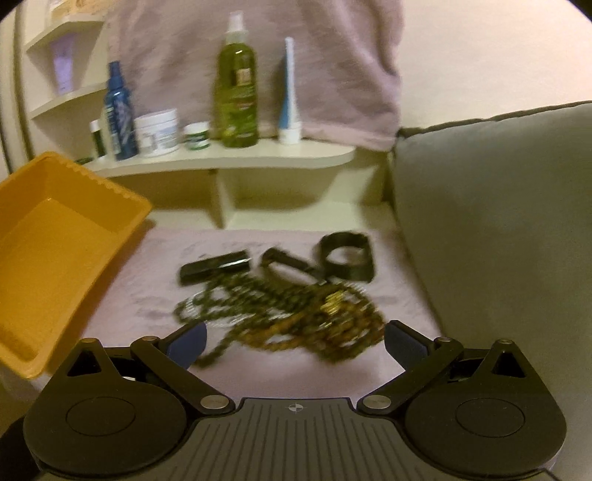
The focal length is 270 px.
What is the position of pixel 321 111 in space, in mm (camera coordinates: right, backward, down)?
(37, -328, -189)

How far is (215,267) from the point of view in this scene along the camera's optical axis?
0.272m

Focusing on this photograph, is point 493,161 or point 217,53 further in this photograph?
point 217,53

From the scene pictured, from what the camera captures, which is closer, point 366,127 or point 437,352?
point 437,352

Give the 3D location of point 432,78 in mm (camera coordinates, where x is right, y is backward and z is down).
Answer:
(208, -314, -265)

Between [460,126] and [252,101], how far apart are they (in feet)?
0.788

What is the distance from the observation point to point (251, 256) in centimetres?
30.8

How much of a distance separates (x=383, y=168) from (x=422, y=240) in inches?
6.60

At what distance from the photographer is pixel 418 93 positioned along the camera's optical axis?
13.02 inches

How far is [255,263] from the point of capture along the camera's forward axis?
29.7 cm

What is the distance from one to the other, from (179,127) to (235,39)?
15.4 cm

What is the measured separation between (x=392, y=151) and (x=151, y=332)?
366mm

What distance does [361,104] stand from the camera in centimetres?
31.7

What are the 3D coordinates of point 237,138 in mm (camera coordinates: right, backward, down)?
(-70, -317, -145)

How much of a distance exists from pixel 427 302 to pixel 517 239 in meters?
0.116

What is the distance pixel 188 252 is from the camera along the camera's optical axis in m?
0.315

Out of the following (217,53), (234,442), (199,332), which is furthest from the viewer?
(217,53)

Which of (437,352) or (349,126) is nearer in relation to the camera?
(437,352)

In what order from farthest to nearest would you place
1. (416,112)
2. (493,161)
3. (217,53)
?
(416,112) > (217,53) > (493,161)

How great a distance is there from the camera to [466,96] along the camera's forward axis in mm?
320

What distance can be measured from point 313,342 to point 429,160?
0.211 meters

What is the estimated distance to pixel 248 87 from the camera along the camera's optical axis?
0.285 meters

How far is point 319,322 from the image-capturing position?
8.14 inches
